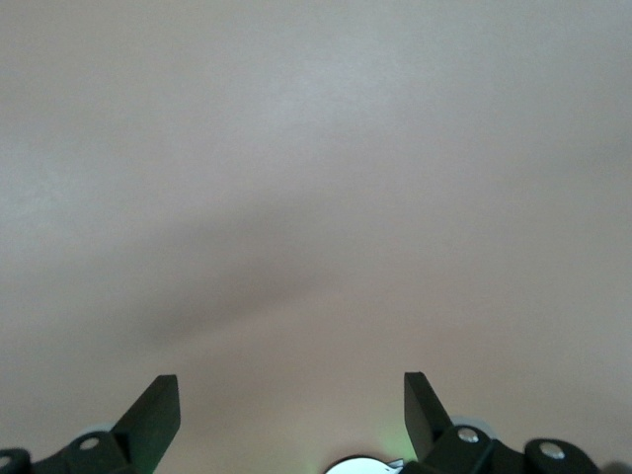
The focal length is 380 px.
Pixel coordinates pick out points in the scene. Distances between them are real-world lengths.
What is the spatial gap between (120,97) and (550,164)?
24.23 inches

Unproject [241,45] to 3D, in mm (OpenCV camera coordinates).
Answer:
(-100, -250, 493)

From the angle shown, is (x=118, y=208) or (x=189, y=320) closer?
(x=118, y=208)

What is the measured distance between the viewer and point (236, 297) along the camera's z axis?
1.898ft

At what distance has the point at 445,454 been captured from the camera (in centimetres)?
9.6

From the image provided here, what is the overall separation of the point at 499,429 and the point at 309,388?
358 millimetres

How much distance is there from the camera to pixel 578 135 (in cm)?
56.1

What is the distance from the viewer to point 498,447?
103mm

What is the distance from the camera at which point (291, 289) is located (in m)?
0.583

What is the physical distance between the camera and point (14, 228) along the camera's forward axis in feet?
1.718

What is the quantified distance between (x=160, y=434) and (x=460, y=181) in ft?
1.738

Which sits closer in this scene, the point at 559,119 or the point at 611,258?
the point at 559,119

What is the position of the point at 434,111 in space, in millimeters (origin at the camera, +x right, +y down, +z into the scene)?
(162, -179, 536)

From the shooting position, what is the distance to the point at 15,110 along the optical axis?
0.489m

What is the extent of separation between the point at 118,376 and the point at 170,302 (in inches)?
5.95

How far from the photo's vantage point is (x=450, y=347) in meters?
0.632

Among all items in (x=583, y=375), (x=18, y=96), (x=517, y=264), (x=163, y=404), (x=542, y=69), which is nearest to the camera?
(x=163, y=404)

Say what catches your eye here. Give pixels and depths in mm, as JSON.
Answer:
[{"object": "table", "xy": [292, 414], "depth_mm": 637}]
